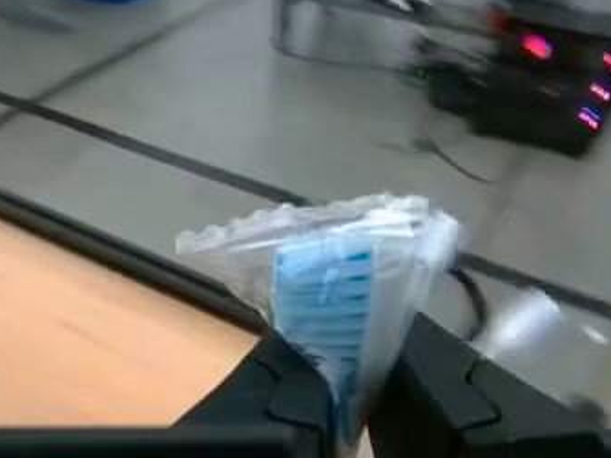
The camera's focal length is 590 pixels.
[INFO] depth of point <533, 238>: 6.1 feet.
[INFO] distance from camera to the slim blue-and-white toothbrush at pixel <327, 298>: 0.3 feet.
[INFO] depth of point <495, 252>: 5.8 feet.
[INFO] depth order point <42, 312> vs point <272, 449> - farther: Point <42, 312>.
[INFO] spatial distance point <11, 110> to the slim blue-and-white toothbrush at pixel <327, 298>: 8.1 feet.
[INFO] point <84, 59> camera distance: 8.5 feet.
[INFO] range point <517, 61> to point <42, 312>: 6.9 feet.
